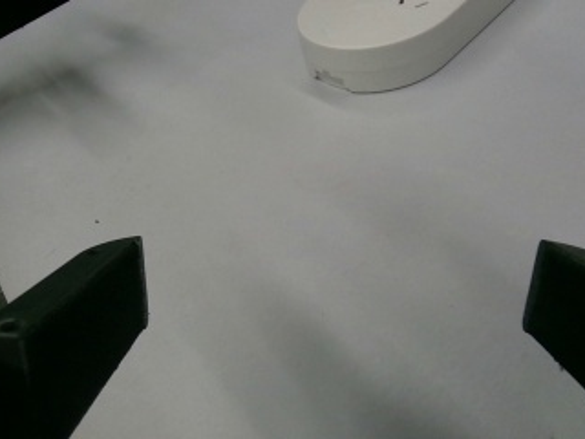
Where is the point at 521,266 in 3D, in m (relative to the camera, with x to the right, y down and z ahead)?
(0.088, 0.018, 0.152)

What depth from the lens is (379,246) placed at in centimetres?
17.4

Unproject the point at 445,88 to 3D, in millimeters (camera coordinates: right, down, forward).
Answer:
(85, -73, 221)

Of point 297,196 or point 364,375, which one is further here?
point 297,196

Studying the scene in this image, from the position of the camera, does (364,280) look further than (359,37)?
No

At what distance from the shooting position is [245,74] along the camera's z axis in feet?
0.93

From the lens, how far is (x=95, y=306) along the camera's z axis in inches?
2.91

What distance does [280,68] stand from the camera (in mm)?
277

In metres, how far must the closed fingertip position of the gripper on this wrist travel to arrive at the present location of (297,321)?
0.06

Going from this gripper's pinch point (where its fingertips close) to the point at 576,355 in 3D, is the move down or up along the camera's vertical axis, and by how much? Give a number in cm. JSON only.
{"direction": "down", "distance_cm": 1.9}

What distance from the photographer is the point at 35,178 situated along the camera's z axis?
0.913 ft

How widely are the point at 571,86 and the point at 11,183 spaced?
0.35 m

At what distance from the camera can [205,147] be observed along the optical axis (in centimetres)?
24.8

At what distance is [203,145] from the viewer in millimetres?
249

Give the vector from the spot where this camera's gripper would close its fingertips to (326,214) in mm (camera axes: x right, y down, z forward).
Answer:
(7, -9, 79)

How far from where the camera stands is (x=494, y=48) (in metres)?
0.23

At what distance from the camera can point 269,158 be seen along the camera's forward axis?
226 millimetres

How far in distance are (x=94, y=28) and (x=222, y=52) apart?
0.660ft

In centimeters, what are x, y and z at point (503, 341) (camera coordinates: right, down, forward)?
(7.4, 4.3, 13.9)

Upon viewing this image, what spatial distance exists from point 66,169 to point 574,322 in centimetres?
29.6

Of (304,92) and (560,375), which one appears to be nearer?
(560,375)

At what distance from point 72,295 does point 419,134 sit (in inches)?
7.16

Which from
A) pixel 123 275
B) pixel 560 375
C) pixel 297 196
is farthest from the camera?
pixel 297 196

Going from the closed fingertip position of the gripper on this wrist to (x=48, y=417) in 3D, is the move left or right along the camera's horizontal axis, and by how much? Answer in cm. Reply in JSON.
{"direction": "left", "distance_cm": 4.8}

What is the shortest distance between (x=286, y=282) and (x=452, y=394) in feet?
0.26

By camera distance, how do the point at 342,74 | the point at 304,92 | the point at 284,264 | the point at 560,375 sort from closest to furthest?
the point at 560,375
the point at 284,264
the point at 342,74
the point at 304,92

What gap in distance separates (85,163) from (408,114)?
0.21 m
